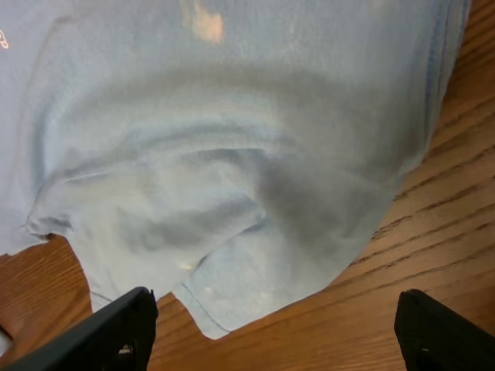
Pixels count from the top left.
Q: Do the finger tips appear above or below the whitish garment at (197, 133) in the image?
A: below
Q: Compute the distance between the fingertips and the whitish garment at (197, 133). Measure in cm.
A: 9.2 cm
